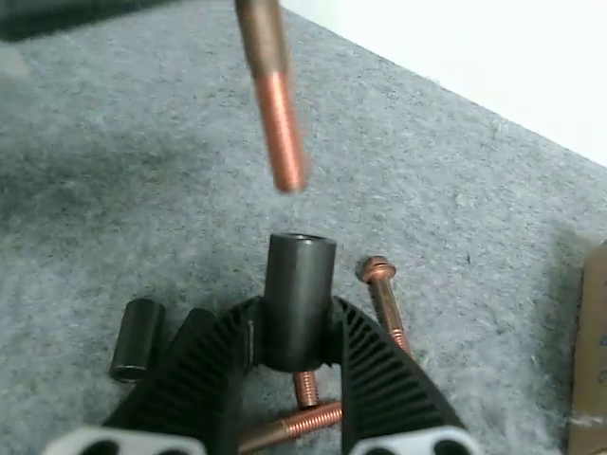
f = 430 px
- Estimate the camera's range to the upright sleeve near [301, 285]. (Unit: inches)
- roughly 4.8in
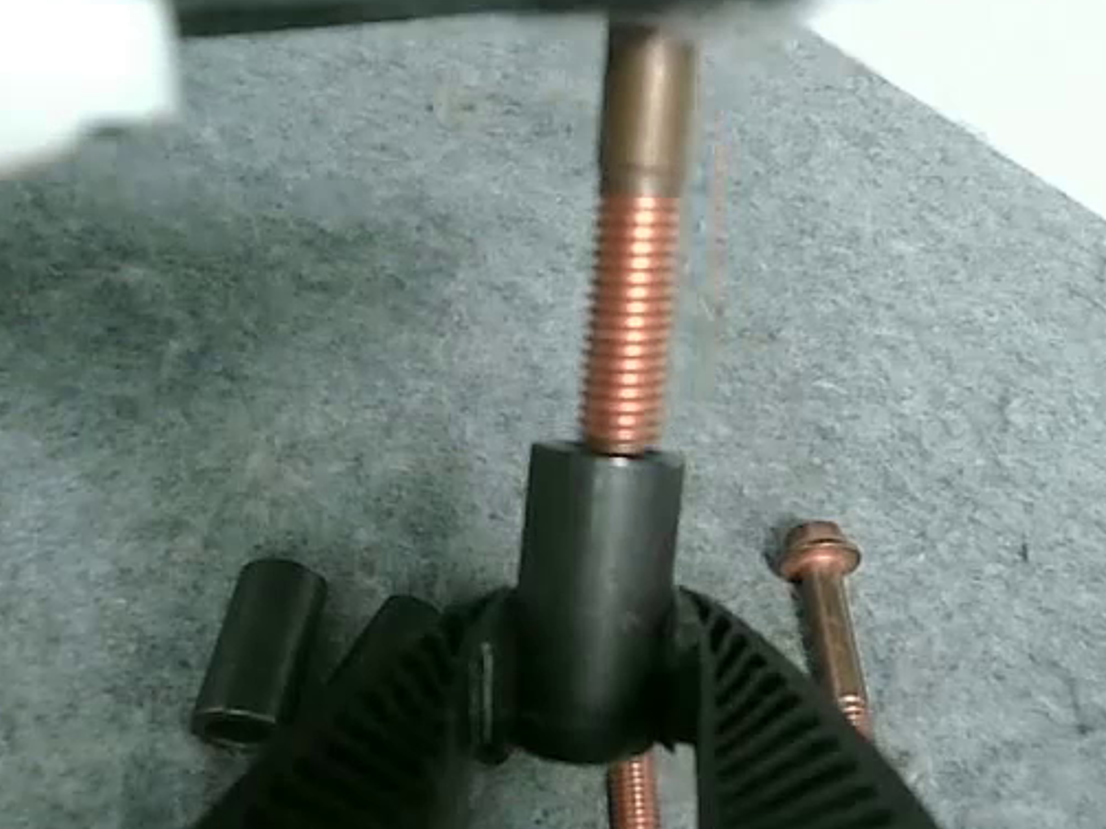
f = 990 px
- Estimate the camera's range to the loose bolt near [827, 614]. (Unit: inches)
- roughly 9.3in
